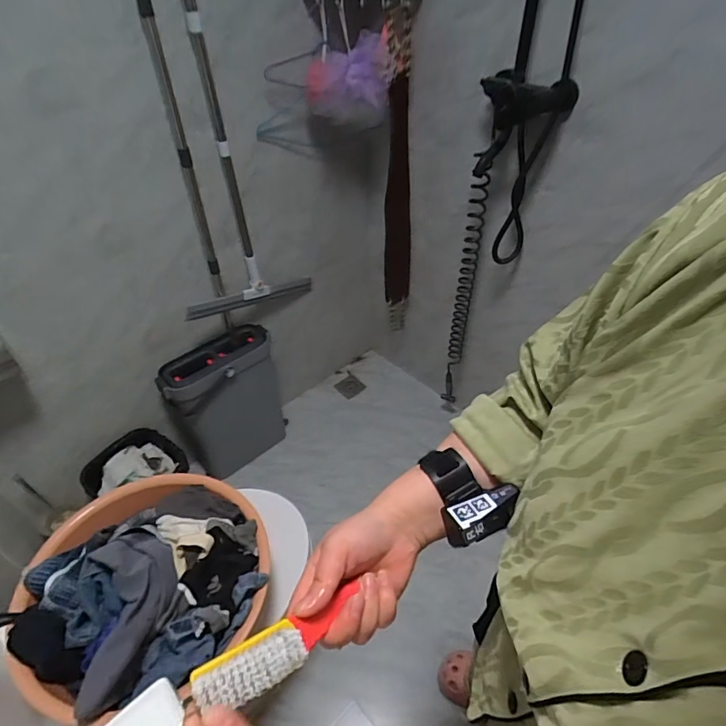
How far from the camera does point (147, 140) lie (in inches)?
40.35

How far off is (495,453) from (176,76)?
1.064 meters

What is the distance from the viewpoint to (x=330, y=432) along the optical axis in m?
1.759

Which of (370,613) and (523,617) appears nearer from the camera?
(523,617)

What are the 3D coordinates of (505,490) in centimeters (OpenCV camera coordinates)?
(12.1, 10.9, 39.3)

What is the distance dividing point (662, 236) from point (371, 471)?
1.431 metres

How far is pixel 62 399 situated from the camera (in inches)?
47.31

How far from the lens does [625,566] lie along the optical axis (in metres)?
0.255

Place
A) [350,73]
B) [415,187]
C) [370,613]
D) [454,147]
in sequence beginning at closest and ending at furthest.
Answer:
[370,613], [350,73], [454,147], [415,187]

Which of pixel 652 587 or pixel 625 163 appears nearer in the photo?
pixel 652 587

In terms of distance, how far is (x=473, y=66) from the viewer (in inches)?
41.84

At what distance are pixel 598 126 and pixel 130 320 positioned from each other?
3.881ft

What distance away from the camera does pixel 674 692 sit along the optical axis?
0.214 meters

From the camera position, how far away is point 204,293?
52.42 inches

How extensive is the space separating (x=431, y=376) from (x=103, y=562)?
4.278 ft

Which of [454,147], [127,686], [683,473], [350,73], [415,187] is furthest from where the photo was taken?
[415,187]

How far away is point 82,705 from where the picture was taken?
0.597 m

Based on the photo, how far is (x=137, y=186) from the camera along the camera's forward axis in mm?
1068

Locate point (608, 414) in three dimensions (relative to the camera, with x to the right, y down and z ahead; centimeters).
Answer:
(15.0, 3.1, 28.3)

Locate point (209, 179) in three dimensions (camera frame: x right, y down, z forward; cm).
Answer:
(-38.5, -46.2, 116.2)

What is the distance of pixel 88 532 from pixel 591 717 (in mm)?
850

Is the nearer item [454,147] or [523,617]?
[523,617]

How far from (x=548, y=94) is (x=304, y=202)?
72.2 centimetres
